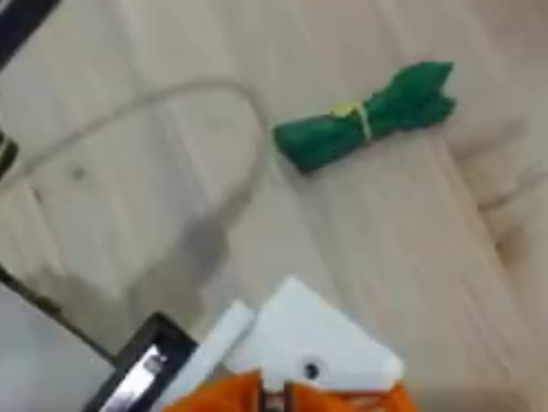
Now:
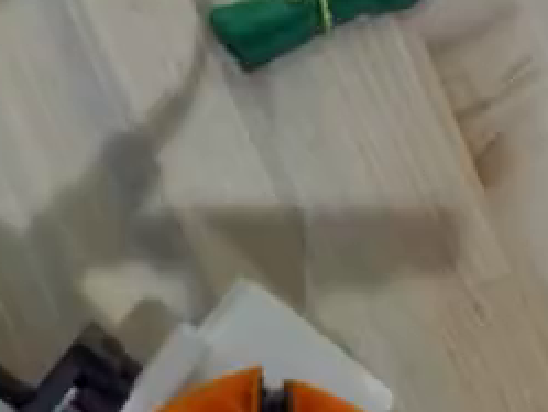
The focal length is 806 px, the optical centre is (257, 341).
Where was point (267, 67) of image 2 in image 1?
[320, 171]
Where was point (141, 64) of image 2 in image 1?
[219, 169]
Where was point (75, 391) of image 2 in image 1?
[154, 348]
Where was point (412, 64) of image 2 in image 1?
[440, 168]
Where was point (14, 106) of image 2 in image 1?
[117, 201]
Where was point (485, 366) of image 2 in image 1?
out of view
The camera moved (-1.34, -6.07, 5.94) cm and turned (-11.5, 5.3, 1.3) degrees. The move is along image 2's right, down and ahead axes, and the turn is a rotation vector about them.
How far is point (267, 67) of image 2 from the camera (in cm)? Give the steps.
In image 1: (320, 171)
Lens distortion: small
Corrected for the turn = (320, 171) rotated by (11.5, -5.3, -1.3) degrees = (241, -8)
Disparity in y = -8 - 67 = -75 px
Pixels from centre = -8 - 341 = -349 px
Depth = (focal length × move down - pixels from centre × move ahead) / disparity = (806 × (-6.07) - (-349) × 5.94) / (-75) = (-4892.42 - (-2073.06)) / (-75) = -2819.36 / (-75) = 37.6 cm
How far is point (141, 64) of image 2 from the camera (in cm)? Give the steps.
In image 1: (219, 169)
Lens distortion: small
Corrected for the turn = (219, 169) rotated by (11.5, -5.3, -1.3) degrees = (132, -11)
Disparity in y = -11 - 64 = -75 px
Pixels from centre = -11 - 341 = -352 px
Depth = (focal length × move down - pixels from centre × move ahead) / disparity = (806 × (-6.07) - (-352) × 5.94) / (-75) = (-4892.42 - (-2090.88)) / (-75) = -2801.54 / (-75) = 37.4 cm
